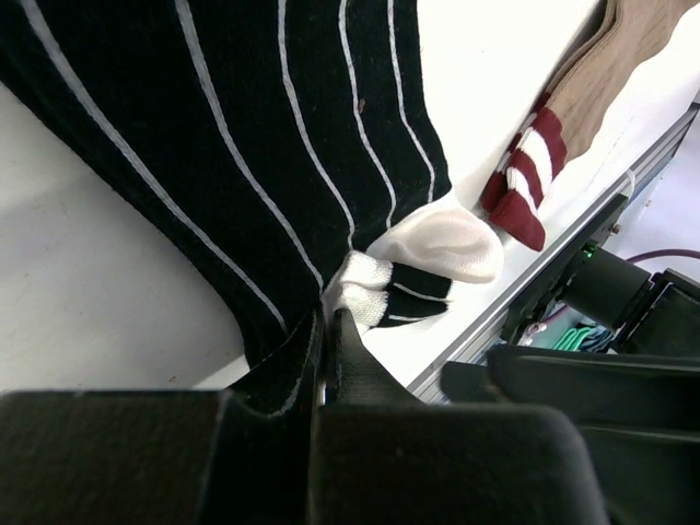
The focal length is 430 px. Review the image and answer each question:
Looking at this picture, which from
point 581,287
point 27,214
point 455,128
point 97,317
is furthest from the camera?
point 581,287

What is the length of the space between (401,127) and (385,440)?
0.11m

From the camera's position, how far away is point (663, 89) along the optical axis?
1.134ft

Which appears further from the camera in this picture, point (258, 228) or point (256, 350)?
point (256, 350)

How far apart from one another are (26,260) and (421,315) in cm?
11.6

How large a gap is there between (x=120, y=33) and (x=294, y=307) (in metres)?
0.08

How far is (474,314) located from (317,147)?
235mm

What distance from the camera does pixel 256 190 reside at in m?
0.10

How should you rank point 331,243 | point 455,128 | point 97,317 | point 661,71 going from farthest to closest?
point 661,71
point 455,128
point 331,243
point 97,317

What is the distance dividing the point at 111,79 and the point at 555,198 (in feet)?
0.96

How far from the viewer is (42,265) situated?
0.08m

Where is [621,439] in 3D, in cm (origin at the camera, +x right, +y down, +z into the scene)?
(8.9, 5.7, 13.8)

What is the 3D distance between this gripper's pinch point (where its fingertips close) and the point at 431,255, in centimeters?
4.1

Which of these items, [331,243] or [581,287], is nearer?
[331,243]

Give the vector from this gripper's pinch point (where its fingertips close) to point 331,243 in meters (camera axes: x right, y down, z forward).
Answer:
(0.001, -0.024, -0.025)

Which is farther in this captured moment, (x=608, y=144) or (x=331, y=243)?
(x=608, y=144)

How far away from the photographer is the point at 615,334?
38.1 cm

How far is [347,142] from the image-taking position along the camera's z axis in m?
0.11

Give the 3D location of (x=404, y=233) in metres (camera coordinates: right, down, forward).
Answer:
(0.019, -0.011, 0.150)

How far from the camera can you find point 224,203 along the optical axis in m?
0.09

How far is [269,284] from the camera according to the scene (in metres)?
0.12

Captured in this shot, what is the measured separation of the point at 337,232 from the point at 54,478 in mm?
99

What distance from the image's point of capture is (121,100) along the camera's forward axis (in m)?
0.07

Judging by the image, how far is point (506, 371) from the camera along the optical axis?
14.4 centimetres

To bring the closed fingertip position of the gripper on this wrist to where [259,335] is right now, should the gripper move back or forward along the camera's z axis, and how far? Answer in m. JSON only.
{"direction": "back", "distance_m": 0.021}

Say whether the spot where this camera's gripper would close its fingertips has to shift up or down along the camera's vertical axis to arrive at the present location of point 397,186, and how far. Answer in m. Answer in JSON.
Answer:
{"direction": "up", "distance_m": 0.042}

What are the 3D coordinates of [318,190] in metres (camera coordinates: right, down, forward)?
(-0.008, -0.019, 0.111)
